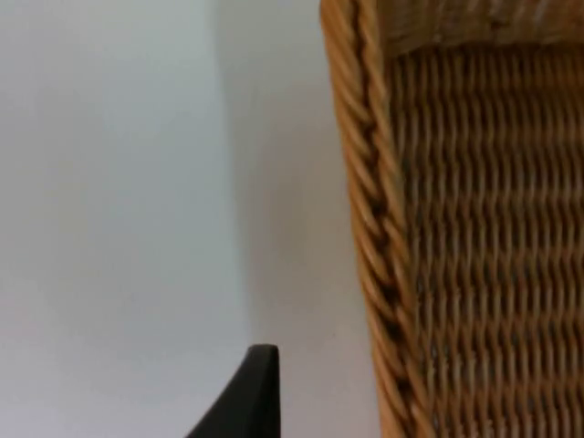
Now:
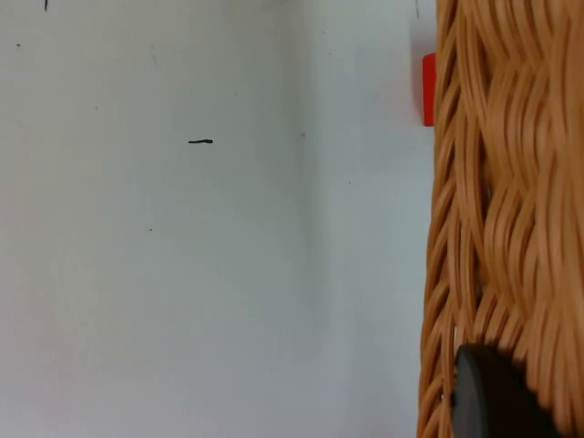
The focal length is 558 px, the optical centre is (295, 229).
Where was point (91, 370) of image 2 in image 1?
out of view
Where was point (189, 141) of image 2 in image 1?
out of view
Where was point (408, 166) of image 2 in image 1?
out of view
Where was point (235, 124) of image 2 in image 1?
out of view
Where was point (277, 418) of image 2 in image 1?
out of view
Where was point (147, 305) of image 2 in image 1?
out of view
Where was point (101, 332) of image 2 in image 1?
out of view
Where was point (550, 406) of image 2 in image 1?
on the gripper
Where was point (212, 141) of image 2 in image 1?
out of view
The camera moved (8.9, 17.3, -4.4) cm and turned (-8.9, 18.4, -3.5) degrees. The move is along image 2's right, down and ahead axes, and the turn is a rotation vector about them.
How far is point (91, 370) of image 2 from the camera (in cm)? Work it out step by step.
In image 1: out of view, so can't triangulate
Estimated depth ≈ 29.2 cm
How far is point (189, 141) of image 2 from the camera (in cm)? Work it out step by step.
In image 1: out of view, so can't triangulate
Estimated depth ≈ 31.1 cm
